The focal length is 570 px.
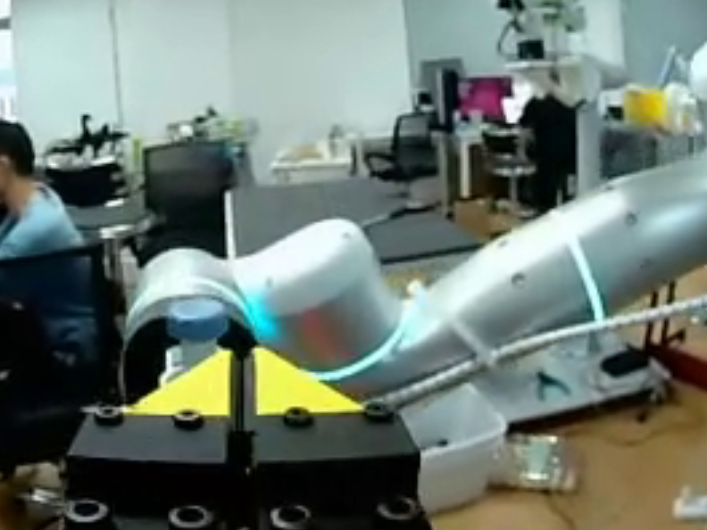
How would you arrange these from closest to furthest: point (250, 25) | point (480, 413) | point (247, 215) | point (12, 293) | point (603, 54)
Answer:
point (12, 293)
point (480, 413)
point (247, 215)
point (250, 25)
point (603, 54)

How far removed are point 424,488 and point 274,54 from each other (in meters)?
4.039

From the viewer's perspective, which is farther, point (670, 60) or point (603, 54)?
point (603, 54)

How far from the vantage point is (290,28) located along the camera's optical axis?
458.7cm

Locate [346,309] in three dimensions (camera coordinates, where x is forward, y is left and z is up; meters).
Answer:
(0.425, 0.004, -0.033)

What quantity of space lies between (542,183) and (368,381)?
13.105 ft

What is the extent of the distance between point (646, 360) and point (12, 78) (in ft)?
17.461

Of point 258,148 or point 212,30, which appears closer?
point 212,30

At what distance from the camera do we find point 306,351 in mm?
432

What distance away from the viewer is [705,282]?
2.970m

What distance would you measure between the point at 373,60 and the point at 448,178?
1227mm

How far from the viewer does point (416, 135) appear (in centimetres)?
465.0

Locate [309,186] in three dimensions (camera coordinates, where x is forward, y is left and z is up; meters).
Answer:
(2.504, 0.195, 0.349)

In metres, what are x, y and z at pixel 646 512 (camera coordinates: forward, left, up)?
(1.455, -0.913, -0.789)

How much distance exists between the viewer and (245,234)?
184.1 cm

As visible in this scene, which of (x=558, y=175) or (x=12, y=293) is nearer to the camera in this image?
(x=12, y=293)

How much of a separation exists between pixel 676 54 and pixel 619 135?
1.013 m

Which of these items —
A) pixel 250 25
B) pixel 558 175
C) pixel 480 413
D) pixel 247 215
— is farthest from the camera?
pixel 250 25

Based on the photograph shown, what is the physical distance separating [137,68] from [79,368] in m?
3.964

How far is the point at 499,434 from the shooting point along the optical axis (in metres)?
1.539

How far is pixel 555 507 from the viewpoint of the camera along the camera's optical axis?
157.2cm

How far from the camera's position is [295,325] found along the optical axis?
0.423 meters

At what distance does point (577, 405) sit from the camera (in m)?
1.916
